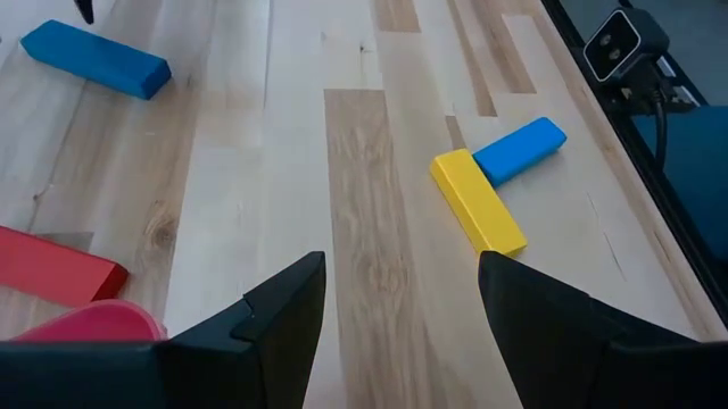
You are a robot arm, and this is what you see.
**To correct an aim that landed on the yellow block seen at (479, 208) when the blue block seen at (84, 55) was the target, which way in the image should it move, left or right?**
left

**To push the blue block seen at (84, 55) closer to the yellow block seen at (479, 208), which way in the camera image should the gripper shove it, right or left?**
right

